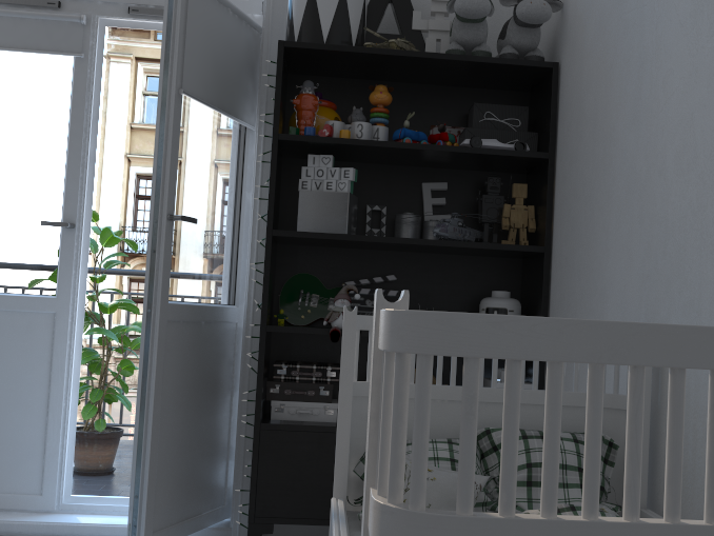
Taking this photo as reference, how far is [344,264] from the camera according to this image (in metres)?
3.29

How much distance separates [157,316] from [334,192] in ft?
2.21

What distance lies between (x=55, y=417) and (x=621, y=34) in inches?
92.0

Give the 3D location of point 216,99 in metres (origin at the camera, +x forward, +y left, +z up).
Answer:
(3.15, 0.47, 0.56)

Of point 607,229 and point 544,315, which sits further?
point 544,315

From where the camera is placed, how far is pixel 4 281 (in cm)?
344

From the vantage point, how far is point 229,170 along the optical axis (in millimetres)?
3315

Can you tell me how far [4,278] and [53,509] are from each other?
844 mm

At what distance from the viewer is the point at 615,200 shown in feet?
7.70

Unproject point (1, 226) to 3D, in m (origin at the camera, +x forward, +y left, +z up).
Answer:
(3.45, 1.28, 0.15)

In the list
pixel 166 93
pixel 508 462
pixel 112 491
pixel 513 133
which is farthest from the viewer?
pixel 112 491

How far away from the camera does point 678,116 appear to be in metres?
1.95

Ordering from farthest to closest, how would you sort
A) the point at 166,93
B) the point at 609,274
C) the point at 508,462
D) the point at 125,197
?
the point at 125,197 > the point at 166,93 > the point at 609,274 > the point at 508,462

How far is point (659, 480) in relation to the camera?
6.34ft

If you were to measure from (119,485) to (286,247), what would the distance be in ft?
4.98

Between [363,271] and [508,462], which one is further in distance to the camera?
[363,271]

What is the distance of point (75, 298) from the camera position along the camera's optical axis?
344cm

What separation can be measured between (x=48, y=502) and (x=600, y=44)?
244cm

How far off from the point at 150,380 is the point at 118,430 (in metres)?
1.73

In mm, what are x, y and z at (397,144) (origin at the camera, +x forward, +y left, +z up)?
(2983, -130, 394)

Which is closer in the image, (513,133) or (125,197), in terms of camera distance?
(513,133)

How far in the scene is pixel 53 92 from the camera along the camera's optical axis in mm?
3485

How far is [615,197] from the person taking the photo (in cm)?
235
